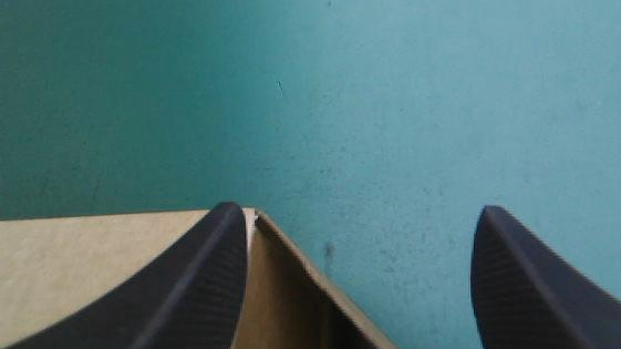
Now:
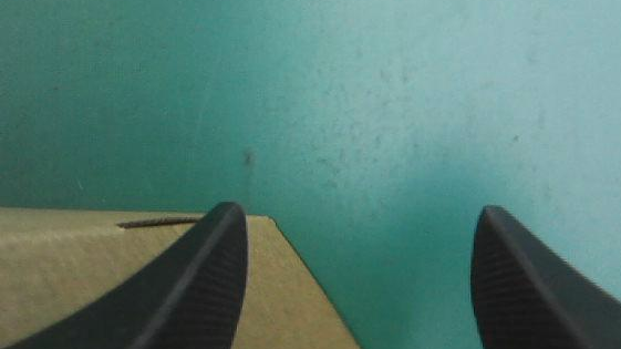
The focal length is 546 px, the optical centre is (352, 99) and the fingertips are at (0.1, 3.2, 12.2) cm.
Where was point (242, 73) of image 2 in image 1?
[325, 188]
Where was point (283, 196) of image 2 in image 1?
[355, 278]
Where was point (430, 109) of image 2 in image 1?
[460, 214]
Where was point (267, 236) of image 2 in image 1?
[348, 301]
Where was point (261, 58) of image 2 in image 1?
[338, 177]
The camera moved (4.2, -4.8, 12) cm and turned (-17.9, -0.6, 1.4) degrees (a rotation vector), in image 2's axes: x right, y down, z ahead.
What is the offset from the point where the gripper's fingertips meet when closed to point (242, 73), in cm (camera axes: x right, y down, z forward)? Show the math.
Match in image 1: (325, 188)
Lens distortion: small
With the camera's turn undone = (325, 188) rotated by (17.9, 0.6, -1.4) degrees = (331, 17)
Disparity in x = 331 − 242 = 89 px
Pixels from centre = 331 − 352 = -21 px
Depth = (focal length × move right − pixels from centre × move ahead) ÷ disparity = (546 × 4.2 − (-21) × 12) ÷ 89 = (2293.2 − (-252)) ÷ 89 = 2545.2 ÷ 89 = 28.6 cm
Right of the camera = (x − centre x) × depth ÷ focal length = (242 − 352) × 28.6 ÷ 546 = -5.8 cm
Down from the camera = (y − centre y) × depth ÷ focal length = (73 − 99) × 28.6 ÷ 546 = -1.4 cm
Offset = (right, down, depth) − fingertips = (-5.8, -1.4, 28.6) − (0.1, 3.2, 12.2) = (-5.9, -4.6, 16.4) cm
Between the fingers? no
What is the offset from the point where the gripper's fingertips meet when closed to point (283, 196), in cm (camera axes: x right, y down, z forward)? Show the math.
Match in image 1: (355, 278)
Lens distortion: small
With the camera's turn undone = (355, 278) rotated by (17.9, 0.6, -1.4) degrees = (363, 101)
Disparity in y = 101 − 196 = -95 px
Pixels from centre = 101 − 99 = 2 px
Depth = (focal length × move down − pixels from centre × move ahead) ÷ disparity = (546 × (-4.8) − 2 × 12) ÷ (-95) = (-2620.8 − 24) ÷ (-95) = -2644.8 ÷ (-95) = 27.8 cm
Right of the camera = (x − centre x) × depth ÷ focal length = (283 − 352) × 27.8 ÷ 546 = -3.5 cm
Down from the camera = (y − centre y) × depth ÷ focal length = (196 − 99) × 27.8 ÷ 546 = 4.9 cm
Offset = (right, down, depth) − fingertips = (-3.5, 4.9, 27.8) − (0.1, 3.2, 12.2) = (-3.6, 1.7, 15.6) cm
Between the fingers? no
